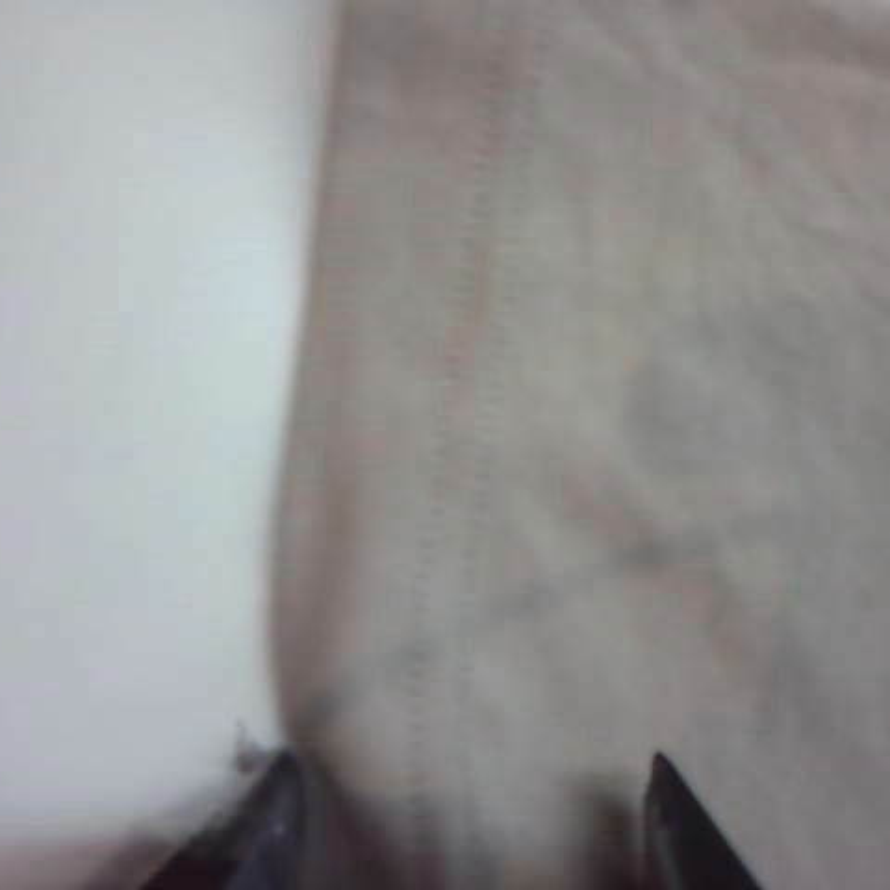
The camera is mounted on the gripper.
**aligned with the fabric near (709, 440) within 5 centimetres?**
yes

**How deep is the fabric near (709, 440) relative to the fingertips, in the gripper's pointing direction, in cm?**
4.4 centimetres

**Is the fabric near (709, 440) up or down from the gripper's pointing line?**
up

